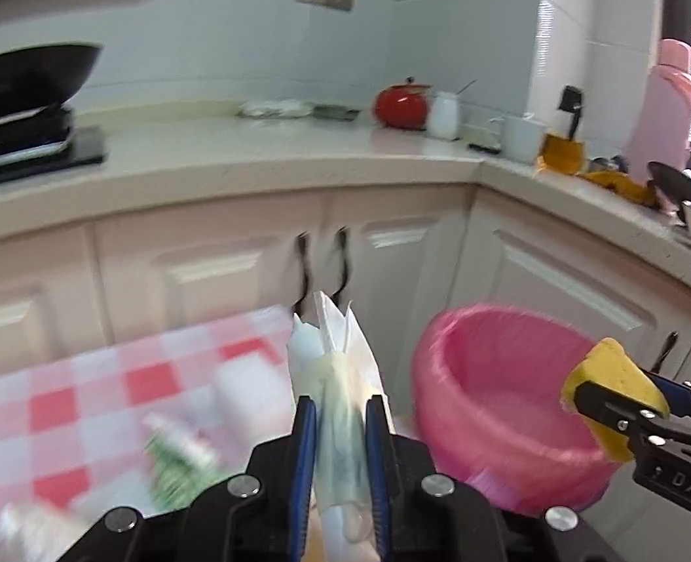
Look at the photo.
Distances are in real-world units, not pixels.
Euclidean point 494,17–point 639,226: 648 millimetres
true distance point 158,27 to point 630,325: 1087 millimetres
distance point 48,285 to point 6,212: 106 millimetres
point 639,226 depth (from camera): 420 millimetres
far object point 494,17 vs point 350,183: point 494,17
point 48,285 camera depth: 355 millimetres
